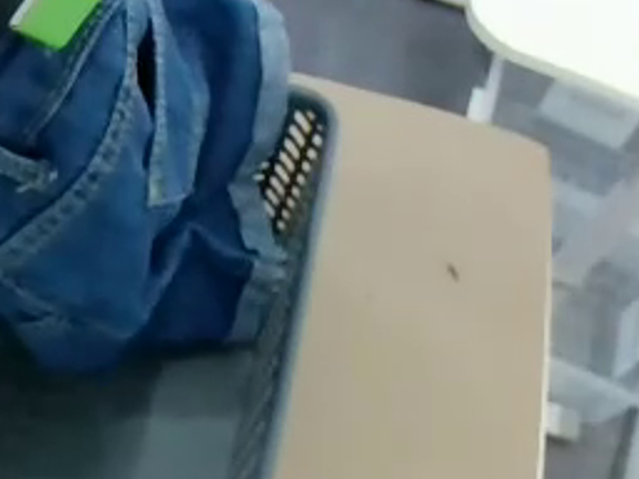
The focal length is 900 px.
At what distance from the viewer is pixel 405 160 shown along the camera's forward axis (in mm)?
670

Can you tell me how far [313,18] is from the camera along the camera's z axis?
6.503 feet

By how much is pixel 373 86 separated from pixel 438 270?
133.9 centimetres

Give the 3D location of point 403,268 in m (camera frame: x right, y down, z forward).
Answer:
(0.057, 0.019, 0.621)

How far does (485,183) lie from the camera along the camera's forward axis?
677 millimetres

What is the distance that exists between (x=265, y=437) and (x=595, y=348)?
4.576 feet

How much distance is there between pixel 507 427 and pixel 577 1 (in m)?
0.463

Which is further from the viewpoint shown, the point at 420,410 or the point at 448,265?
the point at 448,265

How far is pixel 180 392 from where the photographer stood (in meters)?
0.533

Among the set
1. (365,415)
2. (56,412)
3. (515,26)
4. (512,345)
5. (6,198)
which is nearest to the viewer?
(6,198)

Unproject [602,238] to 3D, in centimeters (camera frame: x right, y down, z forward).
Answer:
(36.8, -1.1, 115.0)

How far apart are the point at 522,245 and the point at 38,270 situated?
0.396m

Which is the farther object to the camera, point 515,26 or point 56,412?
point 515,26

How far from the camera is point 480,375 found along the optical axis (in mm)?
591

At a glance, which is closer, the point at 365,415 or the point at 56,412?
the point at 56,412

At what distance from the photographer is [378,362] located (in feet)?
1.898

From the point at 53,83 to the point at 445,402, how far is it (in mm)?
364

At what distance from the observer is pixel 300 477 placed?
527 mm

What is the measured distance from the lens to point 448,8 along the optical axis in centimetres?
210.5

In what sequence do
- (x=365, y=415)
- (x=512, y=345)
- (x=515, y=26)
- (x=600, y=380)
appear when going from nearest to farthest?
1. (x=365, y=415)
2. (x=512, y=345)
3. (x=515, y=26)
4. (x=600, y=380)

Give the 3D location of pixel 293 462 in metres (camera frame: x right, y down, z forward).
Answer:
(-0.015, 0.132, 0.531)

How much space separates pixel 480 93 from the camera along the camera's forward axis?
71.76 inches
